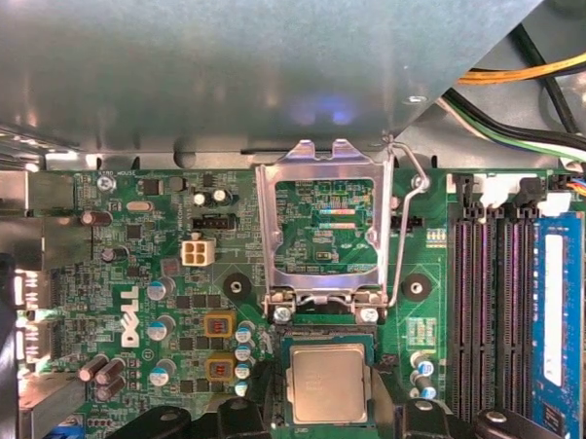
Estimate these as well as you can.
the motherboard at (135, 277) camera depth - 0.165 m
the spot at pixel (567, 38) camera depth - 0.166 m
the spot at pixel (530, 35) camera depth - 0.166 m
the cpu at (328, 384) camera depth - 0.152 m
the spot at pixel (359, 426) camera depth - 0.158 m
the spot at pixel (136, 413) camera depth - 0.166 m
